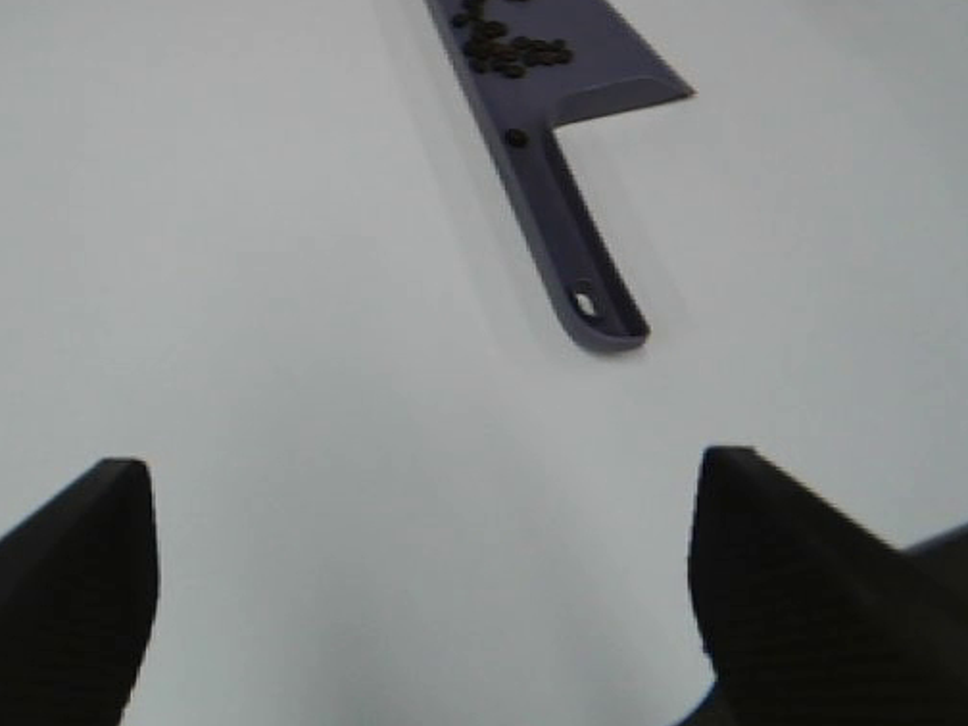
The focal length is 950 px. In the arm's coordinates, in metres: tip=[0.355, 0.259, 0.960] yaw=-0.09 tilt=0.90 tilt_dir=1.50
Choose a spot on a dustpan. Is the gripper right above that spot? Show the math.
Dustpan: pixel (548, 43)
Spot straight below the gripper: (413, 721)
Gap right in the image ≈ 0.070 m
Gap up in the image ≈ 0.337 m
Image right, in the arm's axes = (cos(yaw), sin(yaw)) = (cos(-0.09), sin(-0.09)) = (0.996, -0.090)
Image up, in the arm's axes = (-sin(yaw), cos(yaw)) = (0.090, 0.996)
Move = gap right * image right + gap up * image up = 0.070 * (0.996, -0.090) + 0.337 * (0.090, 0.996) = (0.100, 0.329) m
Target = tip + move = (0.355, 0.259) + (0.100, 0.329) = (0.455, 0.588) m
Distance to move = sqrt(0.100^2 + 0.329^2) = 0.344 m
Lined up (within 0.02 m)? 0.344 >= 0.02, so no
